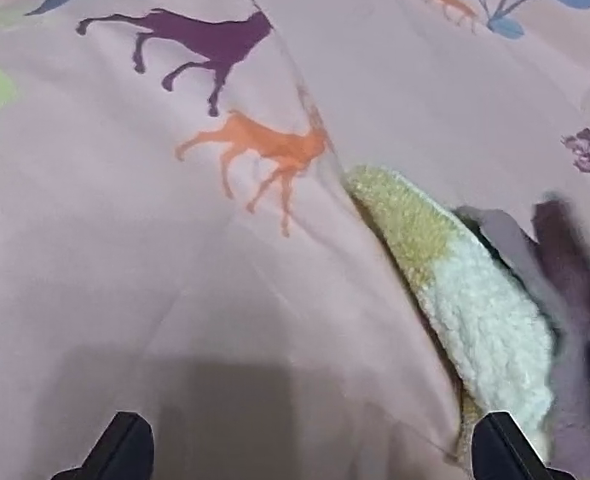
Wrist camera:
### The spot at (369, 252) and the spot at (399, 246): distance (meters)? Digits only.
0.02

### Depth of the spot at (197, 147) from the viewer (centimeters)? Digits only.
20

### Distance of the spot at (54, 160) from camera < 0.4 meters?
yes

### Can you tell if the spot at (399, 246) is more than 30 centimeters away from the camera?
no

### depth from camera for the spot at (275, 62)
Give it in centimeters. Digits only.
23

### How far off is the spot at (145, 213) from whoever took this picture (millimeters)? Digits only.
176

